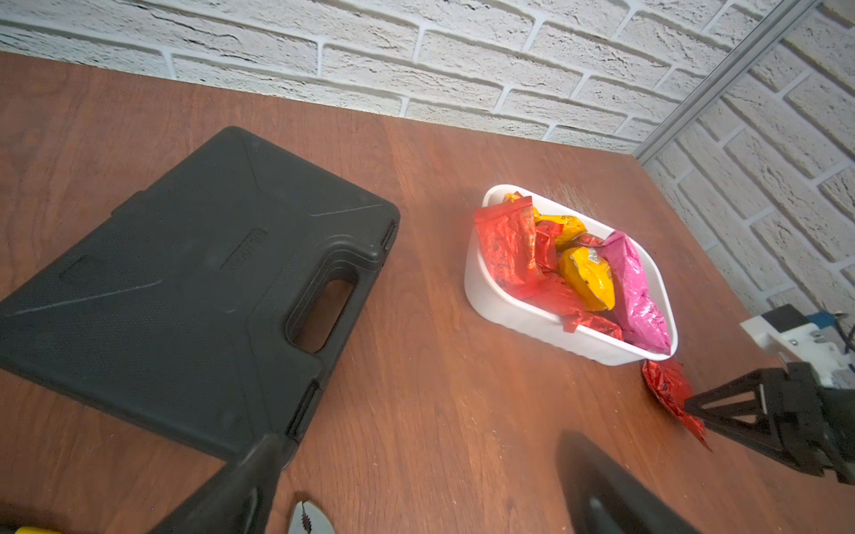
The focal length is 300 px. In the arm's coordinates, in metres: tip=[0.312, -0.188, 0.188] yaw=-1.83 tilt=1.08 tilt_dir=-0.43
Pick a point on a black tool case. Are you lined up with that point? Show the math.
Black tool case: at (156, 325)
Going straight down, the gripper lands at: (354, 471)
Error right in the picture ≈ -0.140 m
Error up in the picture ≈ 0.071 m
Picture right, in the arm's axes = (cos(yaw), sin(yaw)) = (cos(-1.83), sin(-1.83)) = (-0.256, -0.967)
Picture up, in the arm's axes = (-sin(yaw), cos(yaw)) = (0.967, -0.256)
Move = error right · picture right + error up · picture up = -0.140 · (-0.256, -0.967) + 0.071 · (0.967, -0.256) = (0.104, 0.117) m
Target = tip + move = (0.312, -0.188) + (0.104, 0.117) = (0.416, -0.071) m
Distance to move = √(0.104² + 0.117²) = 0.157 m
Lined up (within 0.02 m)? 0.157 ≥ 0.02, so no
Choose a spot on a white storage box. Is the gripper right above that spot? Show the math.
White storage box: at (500, 308)
Going straight down, the gripper lands at: (354, 471)
Error right in the picture ≈ 0.126 m
Error up in the picture ≈ 0.132 m
Picture right, in the arm's axes = (cos(yaw), sin(yaw)) = (cos(-1.83), sin(-1.83)) = (-0.256, -0.967)
Picture up, in the arm's axes = (-sin(yaw), cos(yaw)) = (0.967, -0.256)
Move = error right · picture right + error up · picture up = 0.126 · (-0.256, -0.967) + 0.132 · (0.967, -0.256) = (0.095, -0.156) m
Target = tip + move = (0.312, -0.188) + (0.095, -0.156) = (0.407, -0.344) m
Distance to move = √(0.095² + (-0.156)²) = 0.183 m
Lined up (within 0.02 m)? 0.183 ≥ 0.02, so no
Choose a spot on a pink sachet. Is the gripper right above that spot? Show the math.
Pink sachet: at (639, 316)
Going straight down, the gripper lands at: (354, 471)
Error right in the picture ≈ 0.253 m
Error up in the picture ≈ 0.120 m
Picture right, in the arm's axes = (cos(yaw), sin(yaw)) = (cos(-1.83), sin(-1.83)) = (-0.256, -0.967)
Picture up, in the arm's axes = (-sin(yaw), cos(yaw)) = (0.967, -0.256)
Move = error right · picture right + error up · picture up = 0.253 · (-0.256, -0.967) + 0.120 · (0.967, -0.256) = (0.051, -0.275) m
Target = tip + move = (0.312, -0.188) + (0.051, -0.275) = (0.363, -0.463) m
Distance to move = √(0.051² + (-0.275)²) = 0.280 m
Lined up (within 0.02 m)? 0.280 ≥ 0.02, so no
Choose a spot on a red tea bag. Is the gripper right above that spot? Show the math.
Red tea bag: at (503, 221)
Going straight down, the gripper lands at: (354, 471)
Error right in the picture ≈ 0.107 m
Error up in the picture ≈ 0.188 m
Picture right, in the arm's axes = (cos(yaw), sin(yaw)) = (cos(-1.83), sin(-1.83)) = (-0.256, -0.967)
Picture up, in the arm's axes = (-sin(yaw), cos(yaw)) = (0.967, -0.256)
Move = error right · picture right + error up · picture up = 0.107 · (-0.256, -0.967) + 0.188 · (0.967, -0.256) = (0.154, -0.152) m
Target = tip + move = (0.312, -0.188) + (0.154, -0.152) = (0.466, -0.340) m
Distance to move = √(0.154² + (-0.152)²) = 0.216 m
Lined up (within 0.02 m)? 0.216 ≥ 0.02, so no
